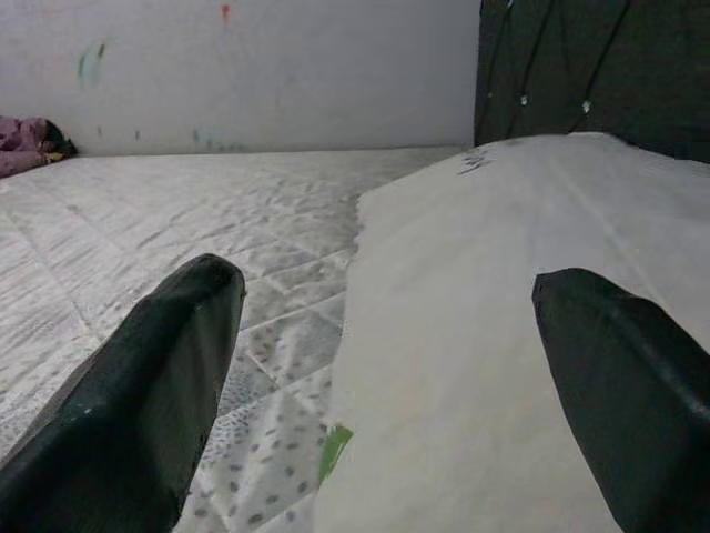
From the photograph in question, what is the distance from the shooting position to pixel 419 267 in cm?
29.4

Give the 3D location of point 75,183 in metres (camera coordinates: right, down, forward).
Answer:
(-0.679, -0.190, 1.089)

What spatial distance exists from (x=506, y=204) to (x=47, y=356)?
42.8cm

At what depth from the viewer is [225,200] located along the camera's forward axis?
898 millimetres

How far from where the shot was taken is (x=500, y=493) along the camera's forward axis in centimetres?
15.1

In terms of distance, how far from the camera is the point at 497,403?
0.174m

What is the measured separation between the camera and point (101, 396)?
5.6cm

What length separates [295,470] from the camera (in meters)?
0.298

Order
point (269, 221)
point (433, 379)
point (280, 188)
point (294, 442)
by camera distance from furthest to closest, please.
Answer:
point (280, 188), point (269, 221), point (294, 442), point (433, 379)

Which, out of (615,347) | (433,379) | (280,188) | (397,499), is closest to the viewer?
(615,347)

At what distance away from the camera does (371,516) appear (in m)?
0.177

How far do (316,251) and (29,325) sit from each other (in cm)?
34.3

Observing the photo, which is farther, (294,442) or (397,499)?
(294,442)

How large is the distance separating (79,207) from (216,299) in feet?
3.190

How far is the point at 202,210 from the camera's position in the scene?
83.7 centimetres

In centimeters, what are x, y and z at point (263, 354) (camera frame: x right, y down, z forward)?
(-8.6, 8.5, 41.6)

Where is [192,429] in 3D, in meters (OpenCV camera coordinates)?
(-0.027, 0.028, 0.075)

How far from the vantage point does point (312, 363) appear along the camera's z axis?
40.2cm

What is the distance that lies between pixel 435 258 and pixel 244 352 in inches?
8.68

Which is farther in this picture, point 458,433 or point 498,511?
point 458,433

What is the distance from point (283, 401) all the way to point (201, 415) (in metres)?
0.293

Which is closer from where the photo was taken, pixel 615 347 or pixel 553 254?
pixel 615 347

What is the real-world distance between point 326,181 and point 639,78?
63.6cm
